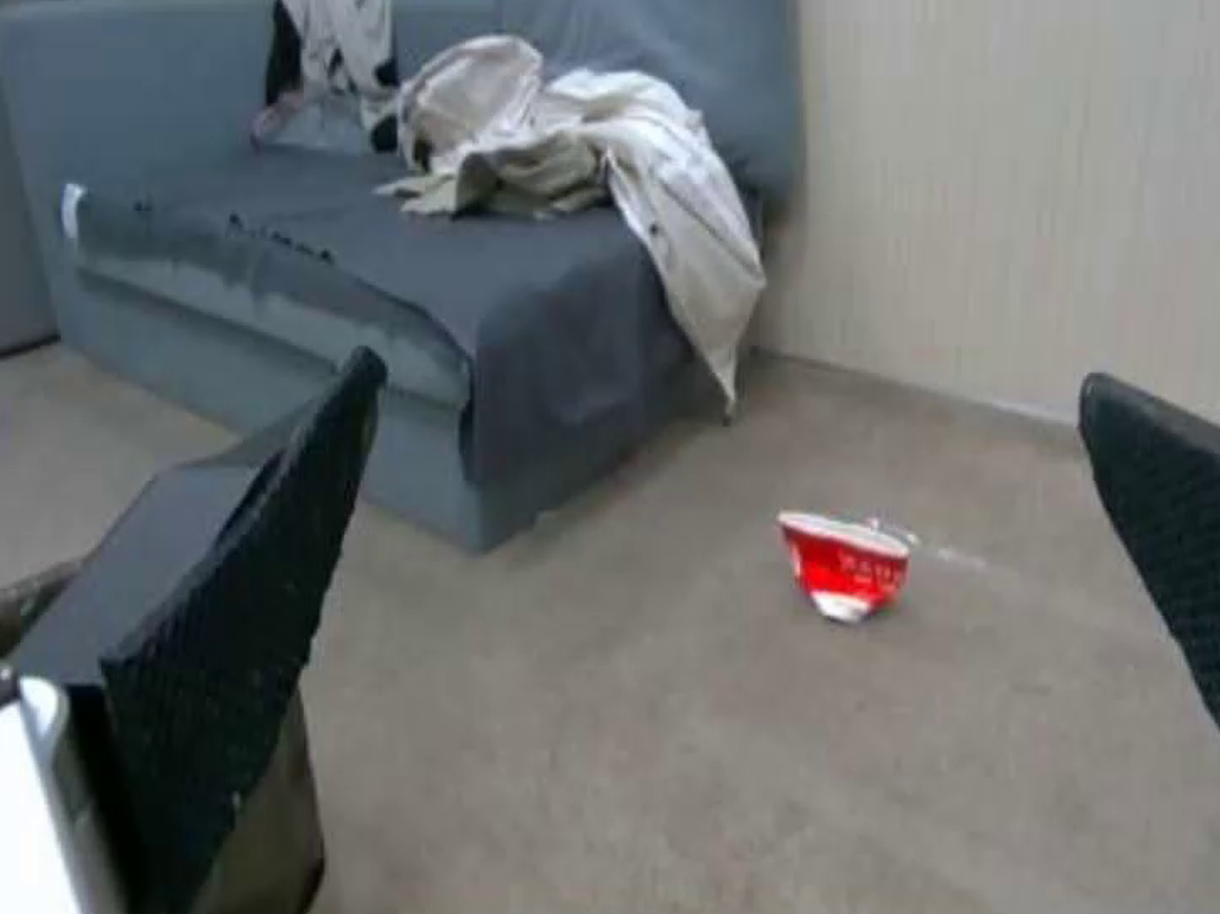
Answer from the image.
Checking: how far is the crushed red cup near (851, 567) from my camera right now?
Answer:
Maybe 98.5 cm.
